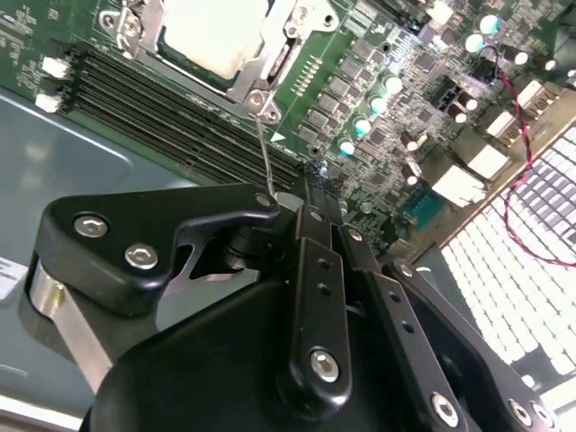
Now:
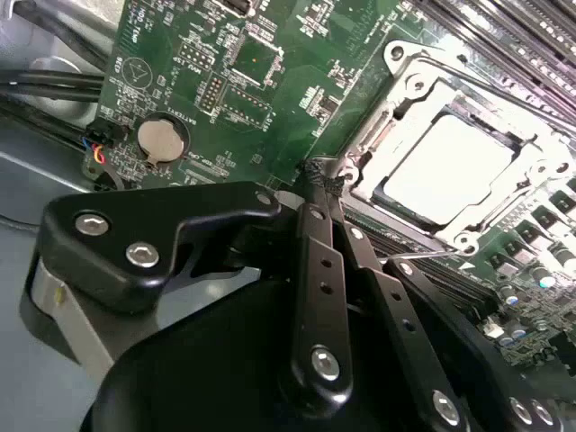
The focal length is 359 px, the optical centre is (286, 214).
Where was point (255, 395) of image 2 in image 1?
on the gripper
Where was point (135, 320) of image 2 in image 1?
on the gripper
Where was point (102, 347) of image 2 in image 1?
on the gripper
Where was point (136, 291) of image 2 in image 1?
on the gripper
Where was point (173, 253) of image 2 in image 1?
on the gripper
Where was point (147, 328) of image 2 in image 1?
on the gripper
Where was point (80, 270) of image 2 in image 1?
on the gripper
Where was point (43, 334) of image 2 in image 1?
on the gripper
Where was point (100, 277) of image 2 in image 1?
on the gripper
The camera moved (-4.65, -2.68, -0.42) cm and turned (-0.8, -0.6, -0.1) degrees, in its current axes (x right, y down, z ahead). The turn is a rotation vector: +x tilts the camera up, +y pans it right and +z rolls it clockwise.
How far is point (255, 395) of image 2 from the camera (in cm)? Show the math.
Match in image 1: it moves with the camera, so can't triangulate
Depth by eye: about 6.0 cm
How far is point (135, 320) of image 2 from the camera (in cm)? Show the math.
Match in image 1: it moves with the camera, so can't triangulate
Depth by eye: about 7.1 cm
